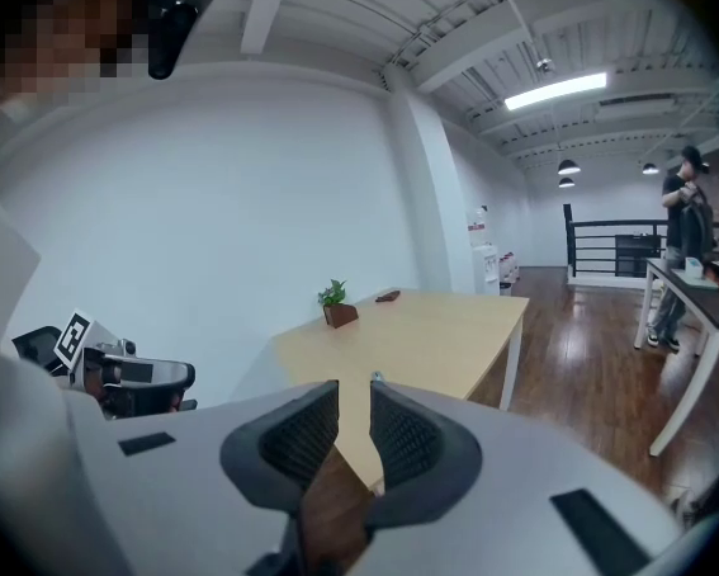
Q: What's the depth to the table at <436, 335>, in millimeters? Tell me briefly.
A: It's 683mm away.
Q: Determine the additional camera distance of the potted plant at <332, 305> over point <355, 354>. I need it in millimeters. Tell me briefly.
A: Estimated 263mm.
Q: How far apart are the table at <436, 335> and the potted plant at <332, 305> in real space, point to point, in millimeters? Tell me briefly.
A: I get 517mm.
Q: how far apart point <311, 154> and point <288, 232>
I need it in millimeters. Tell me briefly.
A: About 556mm.
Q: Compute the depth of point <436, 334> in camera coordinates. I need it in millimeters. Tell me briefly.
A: Estimated at 688mm.
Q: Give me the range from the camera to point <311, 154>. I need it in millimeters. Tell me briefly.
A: Somewhere near 1070mm.
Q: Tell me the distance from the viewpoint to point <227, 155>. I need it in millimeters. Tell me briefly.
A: The depth is 814mm.
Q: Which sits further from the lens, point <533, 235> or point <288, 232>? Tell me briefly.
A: I'd go with point <533, 235>.
